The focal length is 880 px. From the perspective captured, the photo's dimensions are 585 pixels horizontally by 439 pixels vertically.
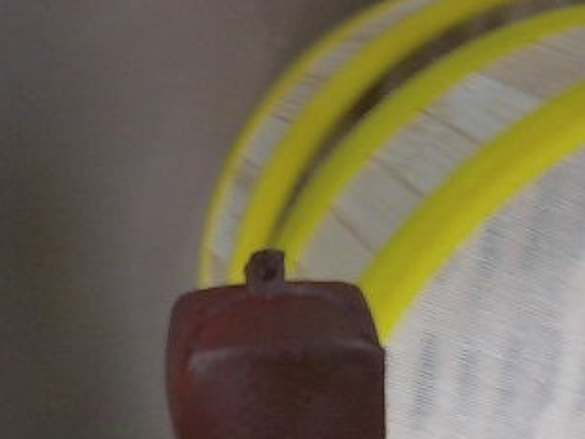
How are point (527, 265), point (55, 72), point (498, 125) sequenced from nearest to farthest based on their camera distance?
point (498, 125)
point (527, 265)
point (55, 72)

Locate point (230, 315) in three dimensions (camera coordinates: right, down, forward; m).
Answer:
(-0.010, 0.016, 0.145)

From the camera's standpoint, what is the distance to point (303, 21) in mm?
326

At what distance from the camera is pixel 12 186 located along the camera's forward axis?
31.2cm

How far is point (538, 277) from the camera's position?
0.267 m

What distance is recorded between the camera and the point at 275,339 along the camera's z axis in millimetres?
140

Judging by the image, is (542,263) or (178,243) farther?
(178,243)

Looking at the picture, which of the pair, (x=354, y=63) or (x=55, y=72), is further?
(x=55, y=72)

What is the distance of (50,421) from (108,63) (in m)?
0.140

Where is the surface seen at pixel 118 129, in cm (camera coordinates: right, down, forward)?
(-6.4, -3.3, 31.8)

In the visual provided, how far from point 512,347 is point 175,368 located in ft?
0.514

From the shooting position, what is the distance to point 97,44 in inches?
12.17

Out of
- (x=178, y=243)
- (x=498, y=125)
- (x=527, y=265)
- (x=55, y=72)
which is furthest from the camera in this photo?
(x=178, y=243)

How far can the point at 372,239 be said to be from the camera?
23.4 cm

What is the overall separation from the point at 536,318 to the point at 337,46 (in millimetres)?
113

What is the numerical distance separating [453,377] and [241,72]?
134 mm

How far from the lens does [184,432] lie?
139mm

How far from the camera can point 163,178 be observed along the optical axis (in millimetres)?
326

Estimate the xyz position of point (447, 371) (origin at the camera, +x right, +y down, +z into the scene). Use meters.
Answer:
(0.046, 0.046, 0.268)

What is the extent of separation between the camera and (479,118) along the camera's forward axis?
0.784ft

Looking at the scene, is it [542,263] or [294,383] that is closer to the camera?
[294,383]

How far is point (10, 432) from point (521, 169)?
0.218 metres

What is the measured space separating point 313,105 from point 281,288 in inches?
5.59
